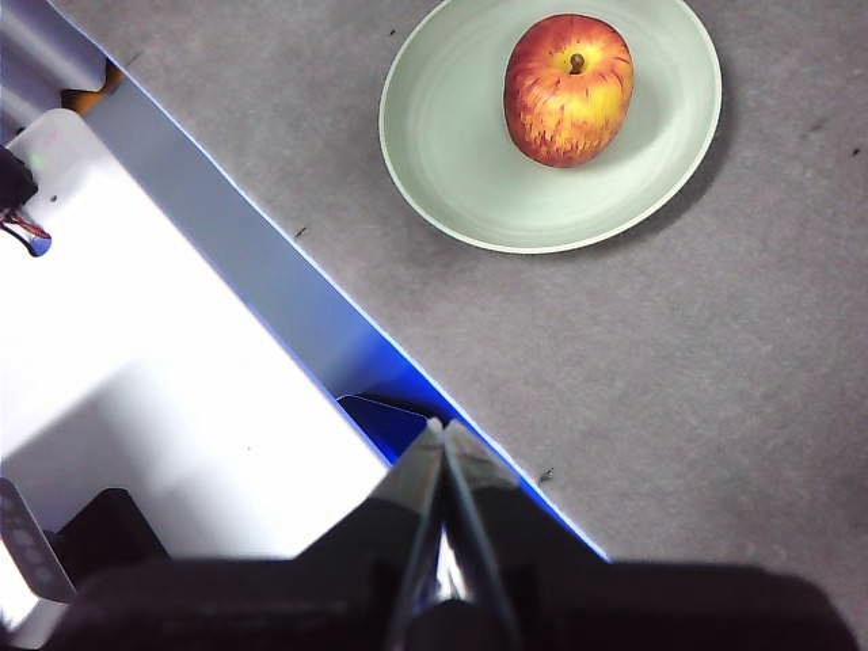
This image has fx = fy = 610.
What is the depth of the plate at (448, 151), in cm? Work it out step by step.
True size ≈ 19.6 cm
Opposite edges: (379, 127), (715, 127)
Apparent size = 715 − 379 = 336 px
Distance from the camera = focal length × true size ÷ apparent size = 610 × 19.6 ÷ 336 = 35.6 cm
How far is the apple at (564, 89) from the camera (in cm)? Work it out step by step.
True size ≈ 6.7 cm
Opposite edges: (506, 75), (628, 106)
Apparent size = √((628 − 506)² + (106 − 75)²) = 126 px
Distance from the camera = focal length × true size ÷ apparent size = 610 × 6.7 ÷ 126 = 32.4 cm
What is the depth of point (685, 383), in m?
0.325
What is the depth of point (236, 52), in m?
0.456
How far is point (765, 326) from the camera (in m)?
0.324
